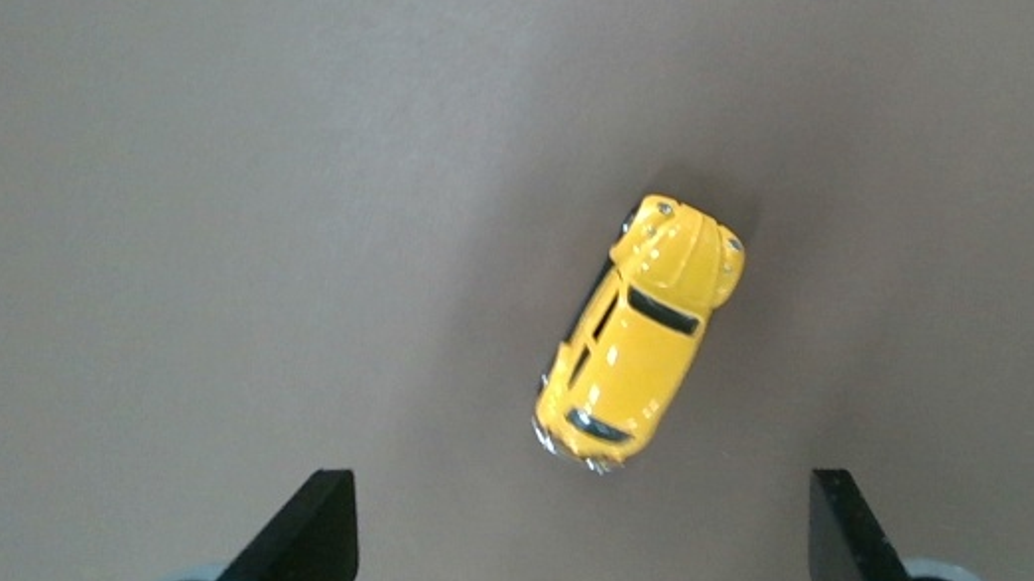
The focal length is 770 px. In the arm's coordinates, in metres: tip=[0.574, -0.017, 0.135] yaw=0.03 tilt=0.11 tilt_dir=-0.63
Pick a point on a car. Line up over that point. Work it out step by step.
Car: at (640, 338)
Going straight down, the gripper lands at: (576, 295)
Error right in the picture ≈ 0.023 m
Error up in the picture ≈ -0.008 m
Picture right, in the arm's axes = (cos(yaw), sin(yaw)) = (cos(0.03), sin(0.03)) = (1.000, 0.030)
Picture up, in the arm's axes = (-sin(yaw), cos(yaw)) = (-0.030, 1.000)
Move = error right × picture right + error up × picture up = 0.023 × (1.000, 0.030) + (-0.008) × (-0.030, 1.000) = (0.023, -0.007) m
New position = tip + move = (0.574, -0.017) + (0.023, -0.007) = (0.597, -0.024) m
Distance to move = √(0.023² + (-0.007)²) = 0.024 m
Lined up before the move (within 0.02 m)? 0.024 ≥ 0.02, so no
